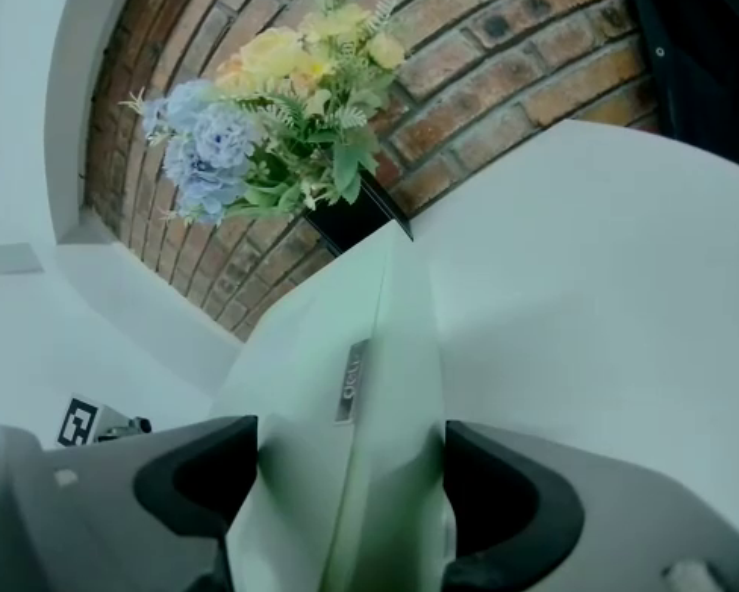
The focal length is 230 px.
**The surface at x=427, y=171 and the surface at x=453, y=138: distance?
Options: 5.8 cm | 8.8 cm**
5.8 cm

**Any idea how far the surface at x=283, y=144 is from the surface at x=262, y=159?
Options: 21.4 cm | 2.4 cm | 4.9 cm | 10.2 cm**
2.4 cm

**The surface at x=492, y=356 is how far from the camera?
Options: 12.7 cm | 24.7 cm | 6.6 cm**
12.7 cm

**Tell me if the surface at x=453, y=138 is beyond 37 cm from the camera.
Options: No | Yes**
No

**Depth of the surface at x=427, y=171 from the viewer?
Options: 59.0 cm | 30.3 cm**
30.3 cm

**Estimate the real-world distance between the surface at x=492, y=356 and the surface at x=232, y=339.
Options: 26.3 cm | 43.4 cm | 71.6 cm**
71.6 cm

